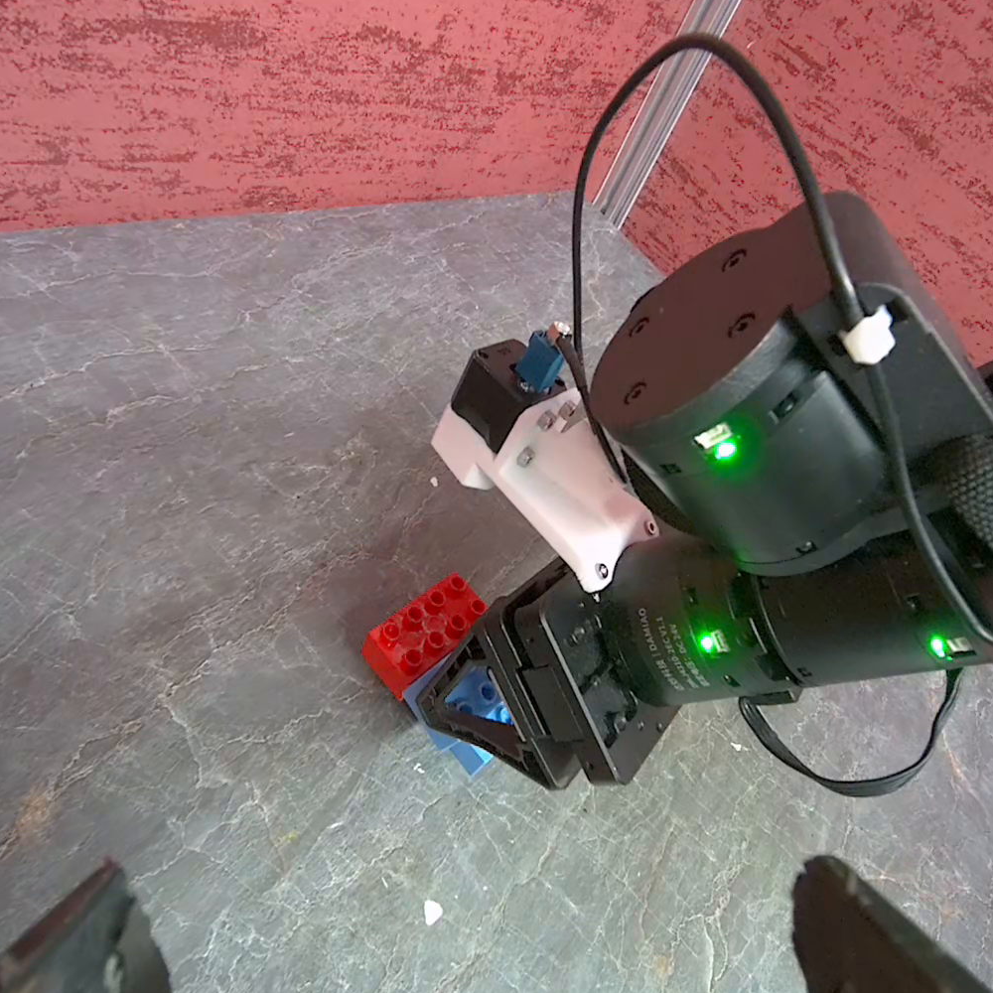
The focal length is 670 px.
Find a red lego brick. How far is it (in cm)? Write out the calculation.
Pixel: (425, 630)
Opposite edges: (376, 672), (471, 588)
Size in pixels = √((471 − 376)² + (672 − 588)²) = 127 px
Physical size ≈ 6.6 cm
Distance = focal length × physical size ÷ size in pixels = 670 × 6.6 ÷ 127 = 34.8 cm
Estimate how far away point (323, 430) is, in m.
0.44
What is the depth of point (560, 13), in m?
0.60
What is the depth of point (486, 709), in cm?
29.0
